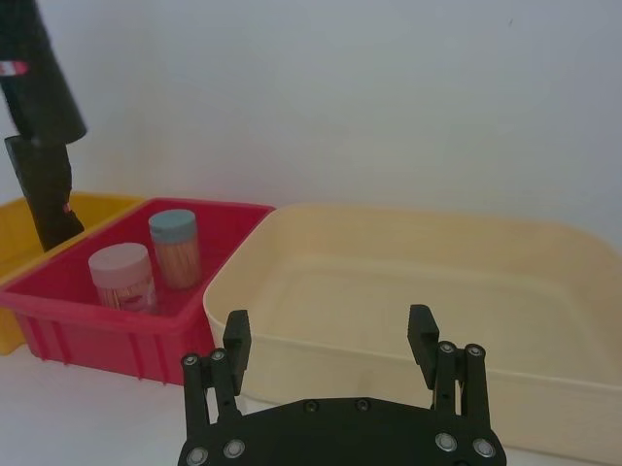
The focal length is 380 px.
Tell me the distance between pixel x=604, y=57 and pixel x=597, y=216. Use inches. 7.1
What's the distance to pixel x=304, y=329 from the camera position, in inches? 15.5
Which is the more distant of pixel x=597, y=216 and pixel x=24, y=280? pixel x=597, y=216
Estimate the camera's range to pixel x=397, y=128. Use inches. 18.2
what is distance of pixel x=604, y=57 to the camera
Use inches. 15.0
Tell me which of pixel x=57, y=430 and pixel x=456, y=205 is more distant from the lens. pixel x=456, y=205
